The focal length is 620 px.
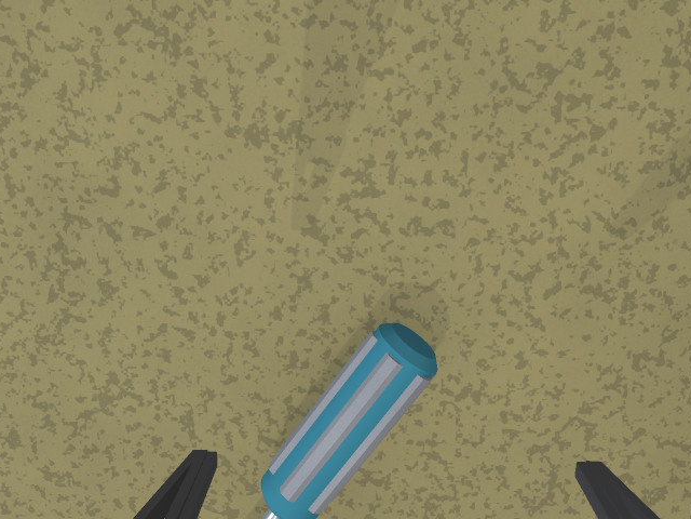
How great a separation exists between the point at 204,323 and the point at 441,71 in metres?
0.110

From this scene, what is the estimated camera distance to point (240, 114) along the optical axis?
188mm

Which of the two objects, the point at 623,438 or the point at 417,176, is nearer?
the point at 417,176

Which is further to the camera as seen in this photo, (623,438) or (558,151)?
(623,438)

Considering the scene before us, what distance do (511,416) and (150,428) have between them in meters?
0.126

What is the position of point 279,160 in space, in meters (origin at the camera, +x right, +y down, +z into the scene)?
(-0.021, -0.031, 0.191)

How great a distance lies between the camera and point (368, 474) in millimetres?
220

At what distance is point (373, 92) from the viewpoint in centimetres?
18.5

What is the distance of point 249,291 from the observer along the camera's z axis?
0.666ft

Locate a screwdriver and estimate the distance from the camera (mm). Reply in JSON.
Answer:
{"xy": [348, 422], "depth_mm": 187}

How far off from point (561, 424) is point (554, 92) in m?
0.110

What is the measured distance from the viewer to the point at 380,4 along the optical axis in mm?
178

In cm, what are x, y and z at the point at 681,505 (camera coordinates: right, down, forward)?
(11.9, 8.7, 21.9)

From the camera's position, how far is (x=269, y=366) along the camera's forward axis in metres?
0.210

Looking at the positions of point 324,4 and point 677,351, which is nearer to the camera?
point 324,4

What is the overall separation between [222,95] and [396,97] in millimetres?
52

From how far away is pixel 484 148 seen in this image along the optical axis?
0.188 metres

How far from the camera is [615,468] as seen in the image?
216 mm
